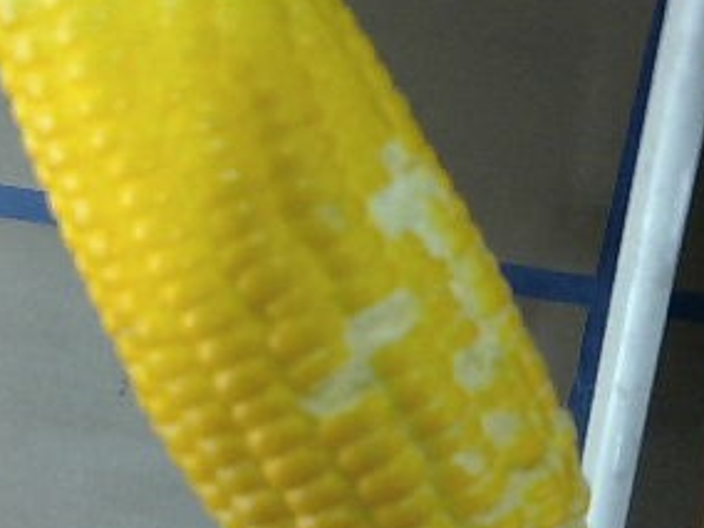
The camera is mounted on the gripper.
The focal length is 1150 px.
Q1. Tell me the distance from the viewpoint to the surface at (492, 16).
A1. Approximately 34.9 centimetres.

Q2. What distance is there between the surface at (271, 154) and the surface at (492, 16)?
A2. Approximately 23.9 centimetres.

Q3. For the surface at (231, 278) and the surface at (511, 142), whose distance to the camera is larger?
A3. The surface at (511, 142).

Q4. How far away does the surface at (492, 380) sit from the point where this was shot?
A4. Approximately 13.4 centimetres.

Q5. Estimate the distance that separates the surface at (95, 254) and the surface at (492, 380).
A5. Approximately 4.8 centimetres.

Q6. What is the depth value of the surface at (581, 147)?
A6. Approximately 36.1 centimetres.

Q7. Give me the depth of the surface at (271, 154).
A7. Approximately 12.4 centimetres.

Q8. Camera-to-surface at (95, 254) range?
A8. Approximately 12.9 centimetres.

